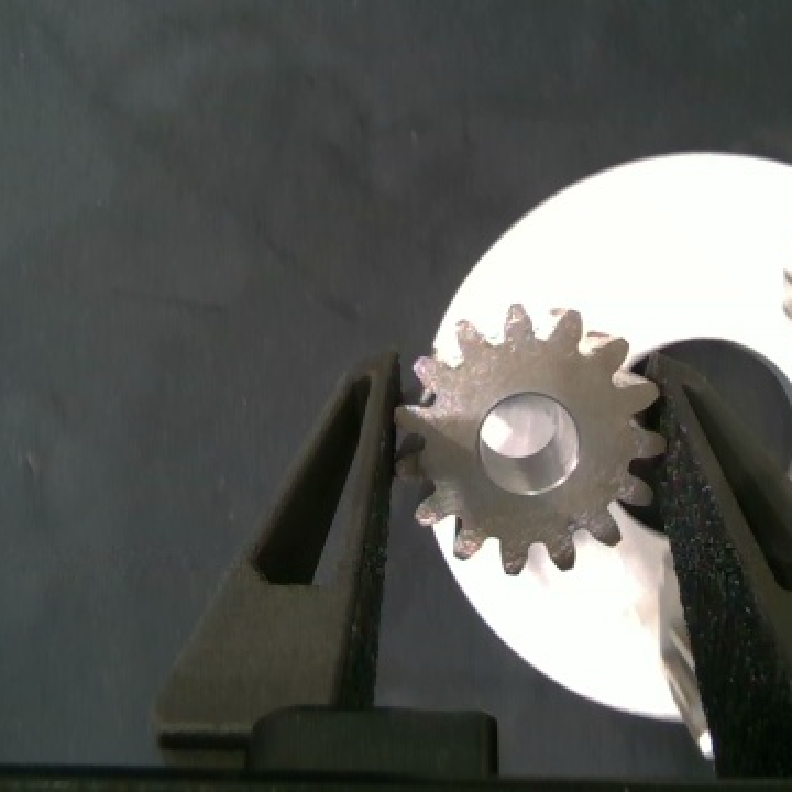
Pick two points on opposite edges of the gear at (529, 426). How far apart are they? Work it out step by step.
Real span ≈ 3.6 cm
Edges: (519, 304), (539, 541)
Span in the image = √((539 - 519)² + (541 - 304)²) = 238 px
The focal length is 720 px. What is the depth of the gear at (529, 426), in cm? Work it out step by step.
Distance from the camera = focal length · real span / span in the image = 720 · 3.6 / 238 = 10.9 cm
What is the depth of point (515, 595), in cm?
17.5
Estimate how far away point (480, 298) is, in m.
0.173
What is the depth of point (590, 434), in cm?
10.7
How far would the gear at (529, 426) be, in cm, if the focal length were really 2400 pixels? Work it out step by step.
Distance from the camera = focal length · real span / span in the image = 2400 · 3.6 / 238 = 36.3 cm
